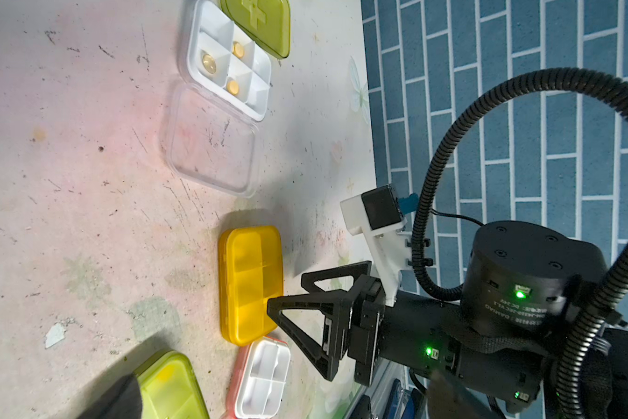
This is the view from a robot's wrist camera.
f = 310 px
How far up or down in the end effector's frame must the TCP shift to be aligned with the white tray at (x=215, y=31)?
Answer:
Move the gripper 8.6 centimetres up.
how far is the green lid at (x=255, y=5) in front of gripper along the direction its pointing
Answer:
Close to 29.7 centimetres.
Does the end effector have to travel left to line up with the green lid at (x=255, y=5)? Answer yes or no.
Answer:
yes
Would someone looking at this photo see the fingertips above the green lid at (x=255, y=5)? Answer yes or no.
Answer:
No.
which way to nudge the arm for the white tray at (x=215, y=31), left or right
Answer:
Should be left.
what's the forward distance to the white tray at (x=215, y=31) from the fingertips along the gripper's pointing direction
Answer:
24.2 centimetres more.
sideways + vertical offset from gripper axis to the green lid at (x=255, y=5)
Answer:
Move 2.8 centimetres left and 10.7 centimetres up.
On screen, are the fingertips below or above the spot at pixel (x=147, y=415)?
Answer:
The fingertips appear above the spot at pixel (x=147, y=415) in the shot.
